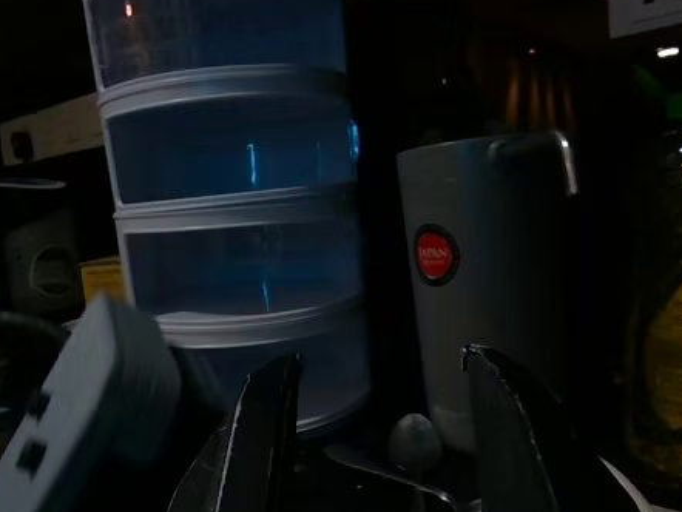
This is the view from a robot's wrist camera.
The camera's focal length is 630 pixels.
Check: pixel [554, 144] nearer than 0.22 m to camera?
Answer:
No.
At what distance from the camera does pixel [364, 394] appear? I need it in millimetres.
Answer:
Roughly 608 mm.
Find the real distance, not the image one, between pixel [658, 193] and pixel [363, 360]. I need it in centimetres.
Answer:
About 31.7 cm.
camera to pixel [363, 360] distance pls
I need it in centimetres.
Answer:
That's 63.4 cm.
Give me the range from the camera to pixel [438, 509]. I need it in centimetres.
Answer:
Looks like 41.9 cm.
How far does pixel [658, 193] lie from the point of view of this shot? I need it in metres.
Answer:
It's roughly 0.433 m from the lens.
